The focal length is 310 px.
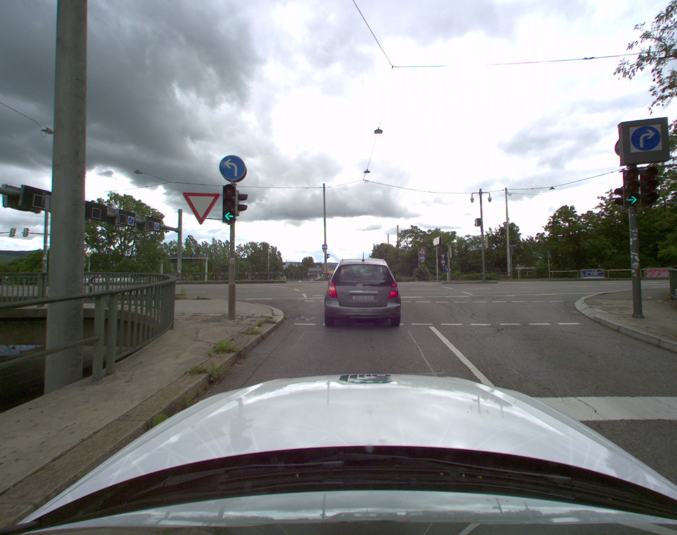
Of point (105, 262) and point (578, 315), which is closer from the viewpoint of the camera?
point (578, 315)

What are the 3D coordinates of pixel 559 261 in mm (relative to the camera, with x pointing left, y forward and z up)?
(-29753, 40075, 798)

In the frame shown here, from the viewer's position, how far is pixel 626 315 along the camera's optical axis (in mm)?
7052

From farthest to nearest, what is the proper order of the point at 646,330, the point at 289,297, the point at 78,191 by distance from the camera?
the point at 289,297, the point at 646,330, the point at 78,191

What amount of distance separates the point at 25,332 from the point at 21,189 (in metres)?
13.0

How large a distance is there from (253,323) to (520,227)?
4261 centimetres

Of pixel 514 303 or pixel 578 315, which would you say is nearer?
pixel 578 315

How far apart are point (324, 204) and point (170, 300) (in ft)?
111

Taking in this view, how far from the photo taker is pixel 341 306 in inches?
264

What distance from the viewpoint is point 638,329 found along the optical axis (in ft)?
18.7

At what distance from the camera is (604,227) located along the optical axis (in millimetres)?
32263

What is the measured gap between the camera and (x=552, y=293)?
1317 centimetres

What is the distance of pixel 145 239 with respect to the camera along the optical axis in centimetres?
7111

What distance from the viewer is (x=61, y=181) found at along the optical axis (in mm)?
3879

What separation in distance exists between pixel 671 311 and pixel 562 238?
35.2 meters

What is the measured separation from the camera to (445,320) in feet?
25.4

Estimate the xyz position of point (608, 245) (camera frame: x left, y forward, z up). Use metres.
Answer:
(-28.48, 31.09, 2.24)

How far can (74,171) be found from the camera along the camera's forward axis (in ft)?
13.0

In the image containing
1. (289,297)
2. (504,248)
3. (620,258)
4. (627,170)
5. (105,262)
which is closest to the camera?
(627,170)

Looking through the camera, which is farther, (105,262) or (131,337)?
(105,262)

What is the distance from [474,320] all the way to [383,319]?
2.68m

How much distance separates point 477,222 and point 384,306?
1662 centimetres

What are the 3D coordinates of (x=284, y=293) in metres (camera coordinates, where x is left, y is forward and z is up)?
(2.42, 14.78, -1.16)
